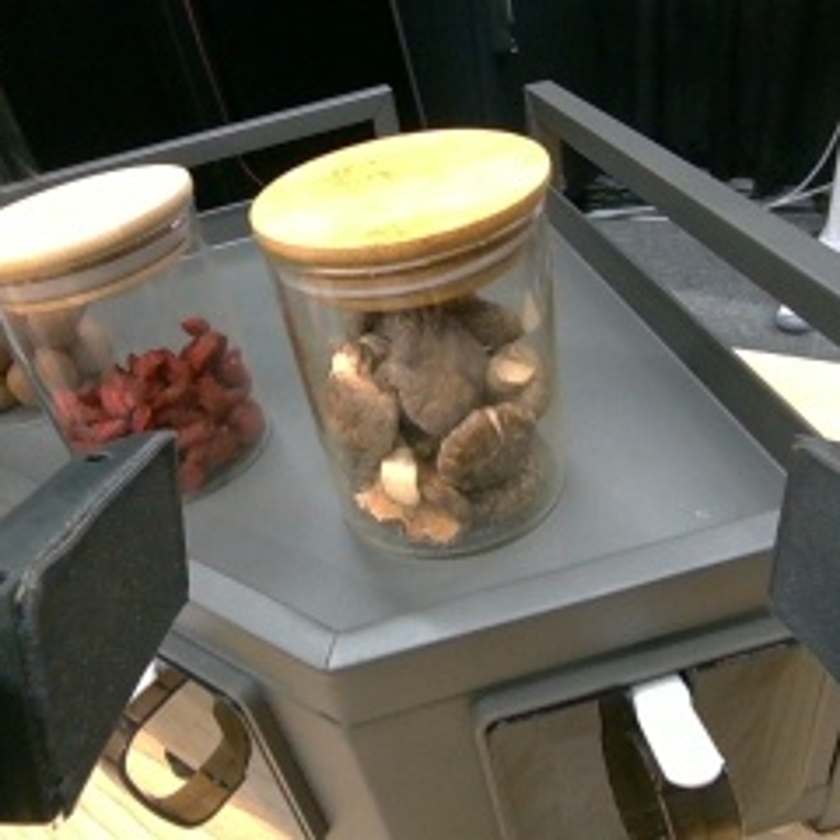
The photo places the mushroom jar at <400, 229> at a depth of 5.8 inches.
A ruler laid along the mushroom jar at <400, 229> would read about 4.2 inches.
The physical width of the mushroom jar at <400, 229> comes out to 2.3 inches.
